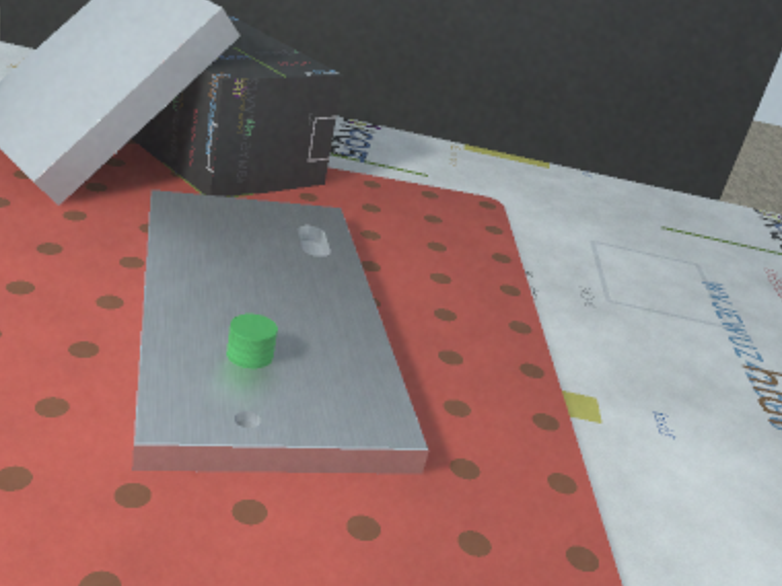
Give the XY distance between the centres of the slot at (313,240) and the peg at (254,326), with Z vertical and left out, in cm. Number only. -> 11.6
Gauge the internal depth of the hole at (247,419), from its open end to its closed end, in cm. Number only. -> 0.5
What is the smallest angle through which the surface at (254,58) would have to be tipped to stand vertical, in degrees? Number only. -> 90
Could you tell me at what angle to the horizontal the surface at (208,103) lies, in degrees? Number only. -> 90
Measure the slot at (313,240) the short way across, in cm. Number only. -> 1.5
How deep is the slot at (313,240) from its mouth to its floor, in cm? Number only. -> 0.9
